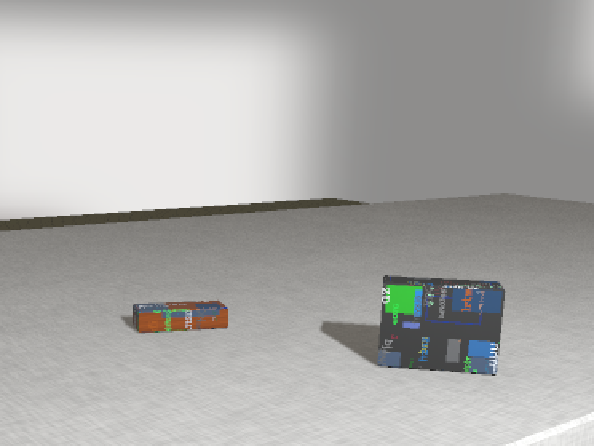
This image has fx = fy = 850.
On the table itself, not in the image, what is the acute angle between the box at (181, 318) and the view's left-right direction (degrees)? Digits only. 21
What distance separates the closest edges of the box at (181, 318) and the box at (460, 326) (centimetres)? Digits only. 8.9
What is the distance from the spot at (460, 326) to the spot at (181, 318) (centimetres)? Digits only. 14.9
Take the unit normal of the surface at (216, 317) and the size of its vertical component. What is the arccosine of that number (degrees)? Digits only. 88
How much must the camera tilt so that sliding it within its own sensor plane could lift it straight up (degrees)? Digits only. 8
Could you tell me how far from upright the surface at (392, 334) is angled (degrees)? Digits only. 0
